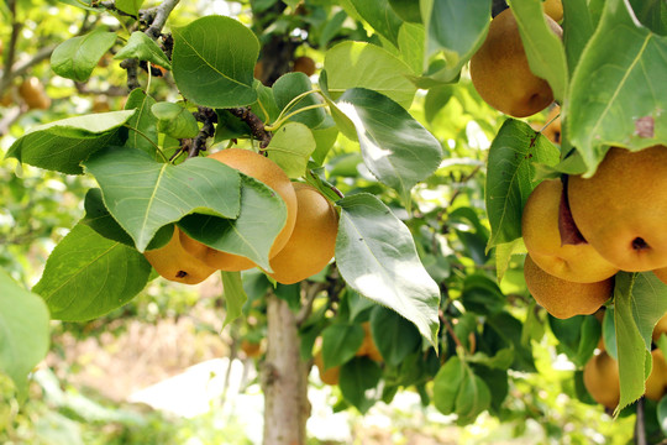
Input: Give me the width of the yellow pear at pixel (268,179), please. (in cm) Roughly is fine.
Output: For the yellow pear at pixel (268,179), the width is 8 cm.
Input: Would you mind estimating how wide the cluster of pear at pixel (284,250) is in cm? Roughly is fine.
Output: The cluster of pear at pixel (284,250) has a width of 14 cm.
